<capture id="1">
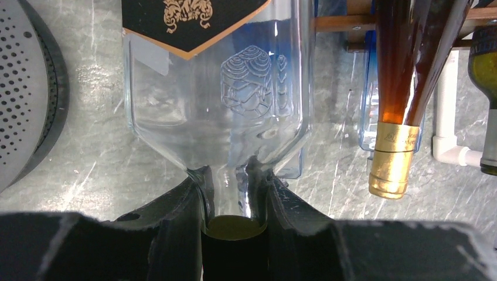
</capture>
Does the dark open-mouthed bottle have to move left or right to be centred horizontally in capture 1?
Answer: left
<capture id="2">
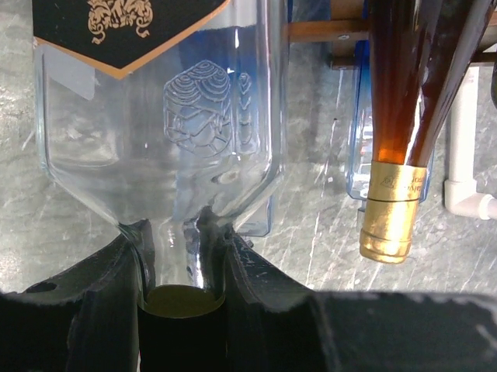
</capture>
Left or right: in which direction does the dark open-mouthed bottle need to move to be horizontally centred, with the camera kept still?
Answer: left
